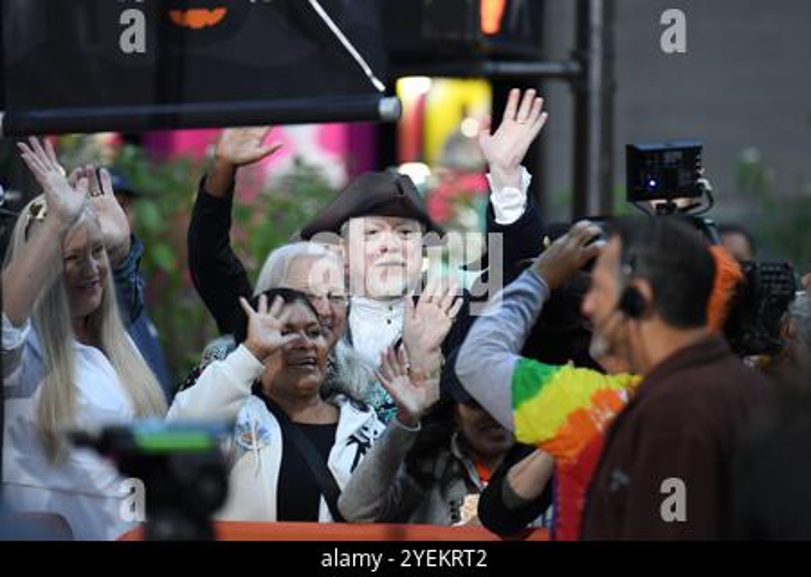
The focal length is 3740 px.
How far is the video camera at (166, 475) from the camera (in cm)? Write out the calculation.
Opposite edges: (67, 435), (226, 435)
True size ≈ 28.7 cm
Size in the image = 226 − 67 = 159 px
Depth = focal length × true size / size in the image = 3740 × 28.7 / 159 = 675.1 cm
